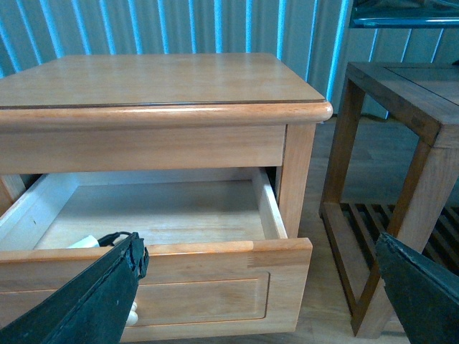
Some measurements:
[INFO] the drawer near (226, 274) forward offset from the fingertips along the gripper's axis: 4.8 inches
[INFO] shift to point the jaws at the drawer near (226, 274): 0.4 inches to the left / 6.2 inches down
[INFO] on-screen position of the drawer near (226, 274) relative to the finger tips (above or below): below
